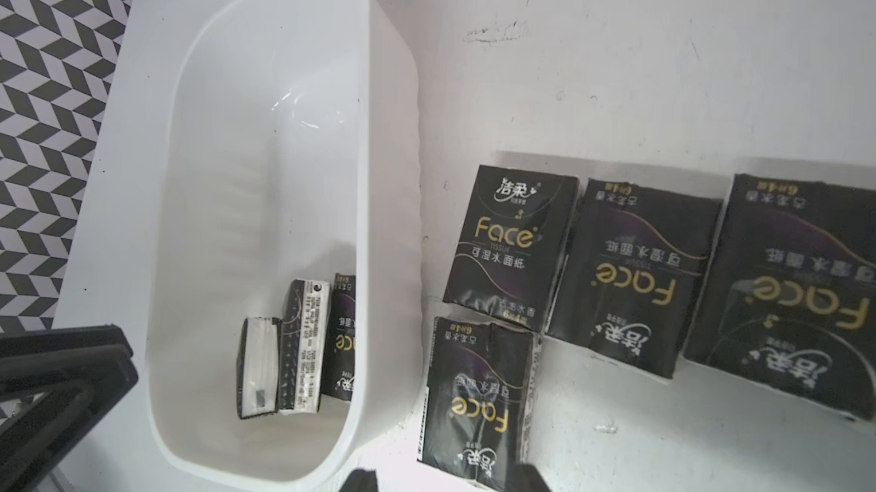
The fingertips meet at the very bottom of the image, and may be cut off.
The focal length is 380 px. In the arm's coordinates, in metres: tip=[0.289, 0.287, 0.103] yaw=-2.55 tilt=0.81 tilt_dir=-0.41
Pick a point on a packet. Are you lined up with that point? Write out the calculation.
Packet: at (642, 241)
Where the gripper would land, going straight down: (505, 426)
Offset right in the picture ≈ 0.052 m
Offset up in the picture ≈ 0.064 m
Picture right, in the arm's axes = (cos(yaw), sin(yaw)) = (cos(-2.55), sin(-2.55)) = (-0.830, -0.558)
Picture up, in the arm's axes = (-sin(yaw), cos(yaw)) = (0.558, -0.830)
Move = offset right * picture right + offset up * picture up = 0.052 * (-0.830, -0.558) + 0.064 * (0.558, -0.830) = (-0.007, -0.082) m
Goal = tip + move = (0.289, 0.287) + (-0.007, -0.082) = (0.282, 0.205) m
Length of the move = sqrt((-0.007)^2 + (-0.082)^2) = 0.082 m
Lined up (within 0.02 m)? 0.082 >= 0.02, so no
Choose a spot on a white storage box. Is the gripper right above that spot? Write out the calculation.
White storage box: at (290, 192)
Where the gripper would land, going straight down: (505, 426)
Offset right in the picture ≈ -0.144 m
Offset up in the picture ≈ 0.122 m
Picture right, in the arm's axes = (cos(yaw), sin(yaw)) = (cos(-2.55), sin(-2.55)) = (-0.830, -0.558)
Picture up, in the arm's axes = (-sin(yaw), cos(yaw)) = (0.558, -0.830)
Move = offset right * picture right + offset up * picture up = -0.144 * (-0.830, -0.558) + 0.122 * (0.558, -0.830) = (0.188, -0.021) m
Goal = tip + move = (0.289, 0.287) + (0.188, -0.021) = (0.477, 0.266) m
Length of the move = sqrt(0.188^2 + (-0.021)^2) = 0.189 m
Lined up (within 0.02 m)? 0.189 >= 0.02, so no
